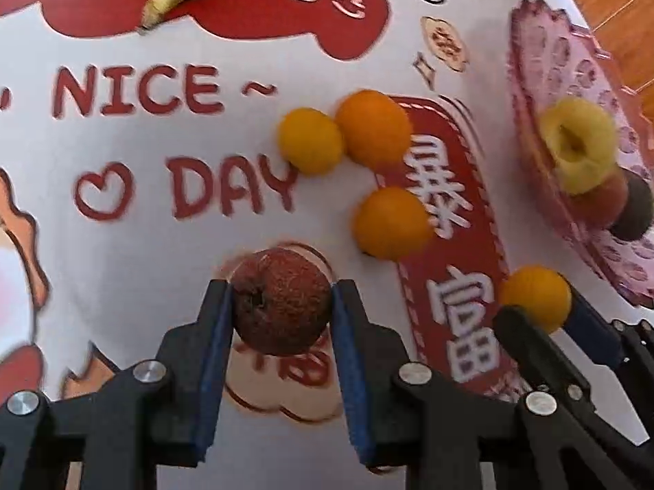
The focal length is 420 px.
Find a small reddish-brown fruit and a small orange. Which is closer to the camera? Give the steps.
Small reddish-brown fruit: at (283, 296), depth ≈ 11.2 cm
Small orange: at (374, 123), depth ≈ 21.1 cm
Compare the depths: 11.2 < 21.1
Closer: small reddish-brown fruit
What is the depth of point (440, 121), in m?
0.282
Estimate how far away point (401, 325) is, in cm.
21.6
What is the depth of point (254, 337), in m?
0.112
